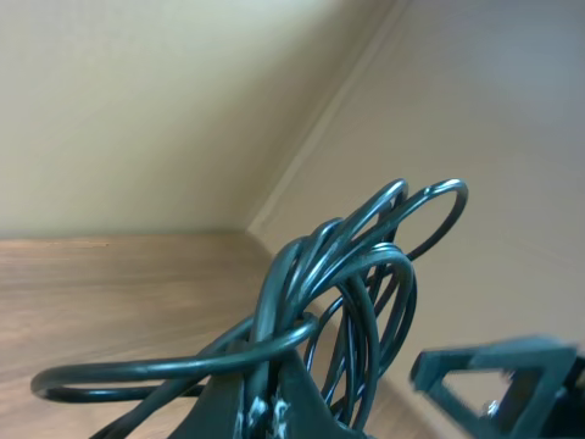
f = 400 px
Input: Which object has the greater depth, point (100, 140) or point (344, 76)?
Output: Point (344, 76), it's more distant.
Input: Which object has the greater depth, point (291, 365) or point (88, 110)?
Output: Point (88, 110), it's more distant.
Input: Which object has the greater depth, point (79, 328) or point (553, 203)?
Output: Point (553, 203), it's more distant.
